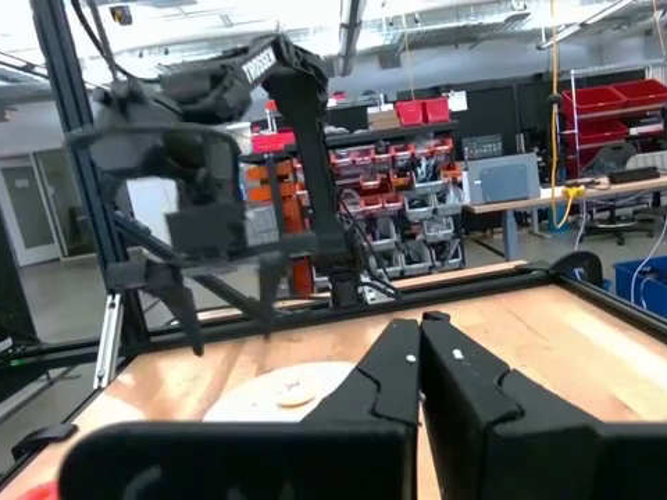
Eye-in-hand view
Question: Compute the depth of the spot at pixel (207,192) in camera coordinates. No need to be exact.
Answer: 0.4 m

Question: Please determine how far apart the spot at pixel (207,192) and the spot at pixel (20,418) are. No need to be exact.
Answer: 2.7 m

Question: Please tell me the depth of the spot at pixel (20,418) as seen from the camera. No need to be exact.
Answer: 2.4 m

